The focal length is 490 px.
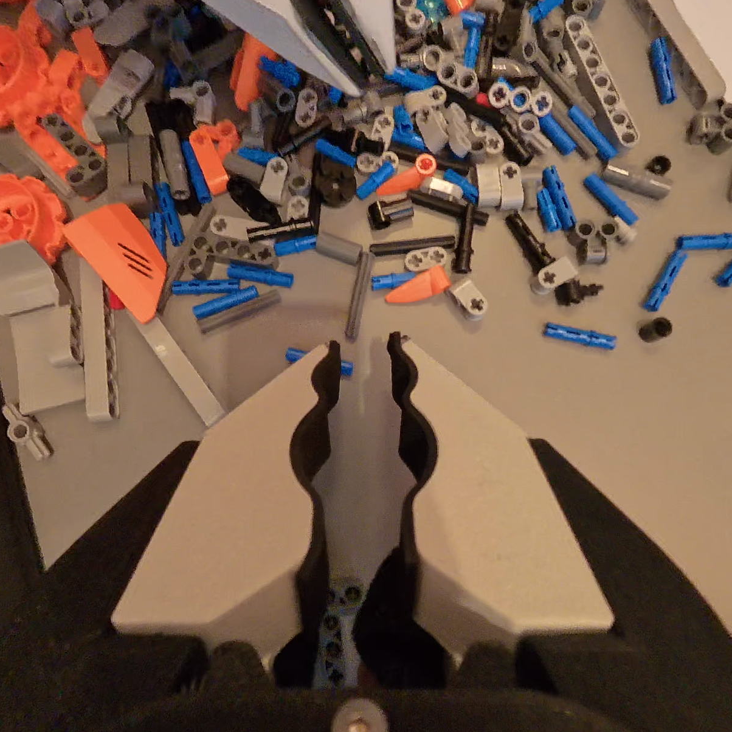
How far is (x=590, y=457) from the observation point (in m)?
0.168

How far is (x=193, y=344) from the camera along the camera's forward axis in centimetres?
17.9

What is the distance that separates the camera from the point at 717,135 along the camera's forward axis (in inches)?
7.16

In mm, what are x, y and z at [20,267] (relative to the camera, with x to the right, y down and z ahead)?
(-119, -33, 171)

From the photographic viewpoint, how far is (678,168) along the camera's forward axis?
187mm

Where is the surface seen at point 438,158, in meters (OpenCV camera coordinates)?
(0.026, -0.076, 0.185)

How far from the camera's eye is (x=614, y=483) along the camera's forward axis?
166 mm

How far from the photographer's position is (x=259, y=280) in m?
0.179

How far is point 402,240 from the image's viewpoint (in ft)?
0.592

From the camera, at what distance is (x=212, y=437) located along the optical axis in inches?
3.69

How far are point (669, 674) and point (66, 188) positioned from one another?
0.223 metres

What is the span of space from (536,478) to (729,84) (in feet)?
0.633

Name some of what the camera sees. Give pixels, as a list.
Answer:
- blue pin (297, 356)

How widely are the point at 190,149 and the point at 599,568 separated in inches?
7.48
